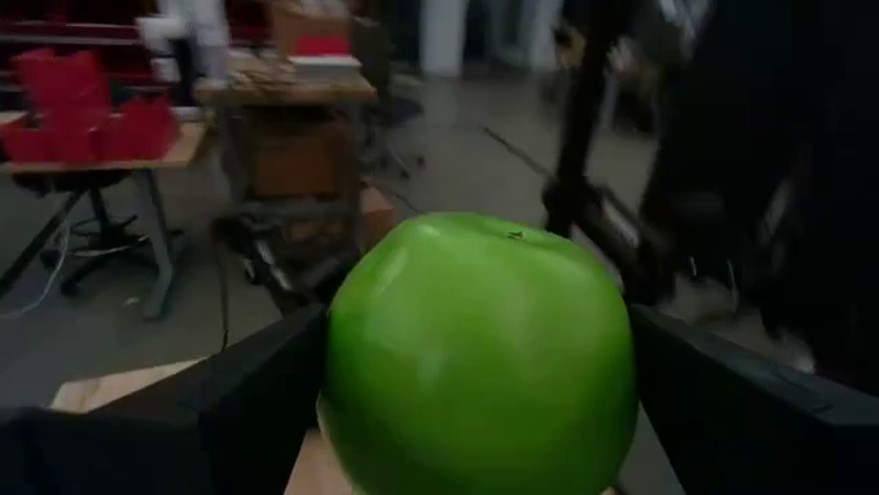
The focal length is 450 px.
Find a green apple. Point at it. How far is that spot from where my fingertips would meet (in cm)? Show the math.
Where the fingertips would meet: pixel (484, 329), depth ≈ 11.0 cm
Green apple: pixel (481, 399), depth ≈ 8.1 cm
Ahead = object depth − fingertip depth = 8.1 − 11.0 = -2.9 cm
Right of the fingertips ≈ -0.3 cm
Down from the fingertips ≈ 0.8 cm
Total distance = √(ahead² + right² + down²) = √((-2.9)² + (-0.3)² + 0.8²) = 3.0 cm
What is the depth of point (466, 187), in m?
3.318
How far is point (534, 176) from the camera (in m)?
3.589
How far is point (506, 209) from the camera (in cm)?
306.7
